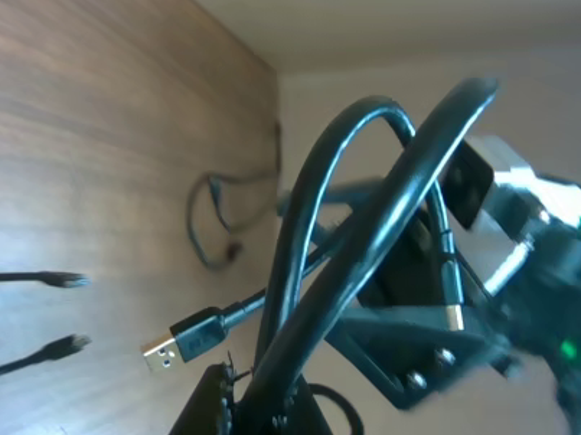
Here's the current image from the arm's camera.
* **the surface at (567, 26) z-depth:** 79.1cm.
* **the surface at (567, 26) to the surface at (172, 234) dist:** 71.2cm.
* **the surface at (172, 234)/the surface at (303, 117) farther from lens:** The surface at (303, 117).
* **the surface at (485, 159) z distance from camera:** 25.0cm.
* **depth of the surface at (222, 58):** 75.4cm.
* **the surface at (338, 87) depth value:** 97.6cm.
